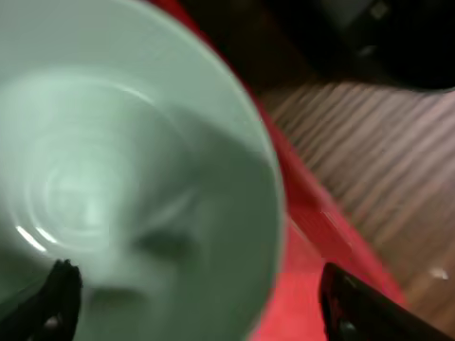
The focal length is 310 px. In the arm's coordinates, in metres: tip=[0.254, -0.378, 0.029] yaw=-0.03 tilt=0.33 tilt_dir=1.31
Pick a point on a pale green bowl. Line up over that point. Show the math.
Pale green bowl: pixel (86, 170)
Where the gripper would land: (193, 253)
Gap right in the image ≈ -0.041 m
Gap up in the image ≈ 0.030 m
Image right, in the arm's axes = (cos(yaw), sin(yaw)) = (cos(-0.03), sin(-0.03)) = (1.000, -0.030)
Image up, in the arm's axes = (-sin(yaw), cos(yaw)) = (0.030, 1.000)
Move = gap right * image right + gap up * image up = -0.041 * (1.000, -0.030) + 0.030 * (0.030, 1.000) = (-0.040, 0.031) m
Goal = tip + move = (0.254, -0.378) + (-0.040, 0.031) = (0.214, -0.347) m
Length of the move = sqrt((-0.040)^2 + 0.031^2) = 0.051 m
Lined up before the move (within 0.02 m)? 0.051 >= 0.02, so no
